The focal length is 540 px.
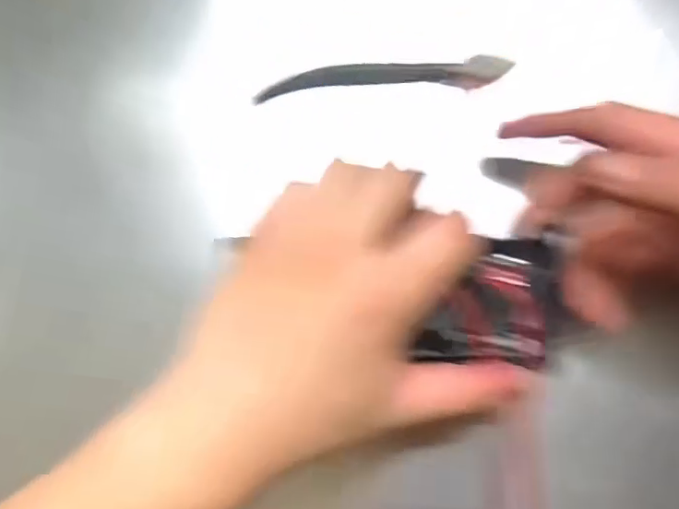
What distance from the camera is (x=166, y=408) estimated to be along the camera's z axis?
21.4 cm

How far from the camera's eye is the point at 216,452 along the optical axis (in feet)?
0.69

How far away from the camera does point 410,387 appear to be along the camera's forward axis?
0.23m

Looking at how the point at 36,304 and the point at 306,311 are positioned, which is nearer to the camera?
the point at 306,311

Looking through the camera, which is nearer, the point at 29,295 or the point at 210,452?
the point at 210,452

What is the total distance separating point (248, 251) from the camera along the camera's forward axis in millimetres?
218

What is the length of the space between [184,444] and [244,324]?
0.05 metres

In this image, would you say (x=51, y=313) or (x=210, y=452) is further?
(x=51, y=313)

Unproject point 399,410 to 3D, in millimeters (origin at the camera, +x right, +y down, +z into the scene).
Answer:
(24, 64, 221)

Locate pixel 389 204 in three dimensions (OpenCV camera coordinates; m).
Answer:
(0.020, -0.020, 0.216)

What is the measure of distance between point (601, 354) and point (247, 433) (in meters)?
0.17

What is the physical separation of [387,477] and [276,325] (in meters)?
0.13

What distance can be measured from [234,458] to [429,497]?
0.417 feet

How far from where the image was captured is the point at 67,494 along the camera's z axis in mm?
218

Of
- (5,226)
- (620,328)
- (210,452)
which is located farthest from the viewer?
(5,226)

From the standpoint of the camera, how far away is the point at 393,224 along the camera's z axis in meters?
0.22

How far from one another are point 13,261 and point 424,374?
0.60 metres

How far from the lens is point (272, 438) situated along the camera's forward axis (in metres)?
0.21

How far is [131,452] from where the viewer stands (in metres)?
0.21

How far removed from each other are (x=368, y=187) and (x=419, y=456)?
160mm

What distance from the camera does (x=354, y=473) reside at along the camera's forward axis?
11.70 inches

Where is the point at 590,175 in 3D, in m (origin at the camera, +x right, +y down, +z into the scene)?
(0.113, -0.035, 0.244)

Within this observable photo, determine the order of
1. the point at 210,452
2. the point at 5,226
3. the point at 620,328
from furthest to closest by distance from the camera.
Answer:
the point at 5,226, the point at 620,328, the point at 210,452
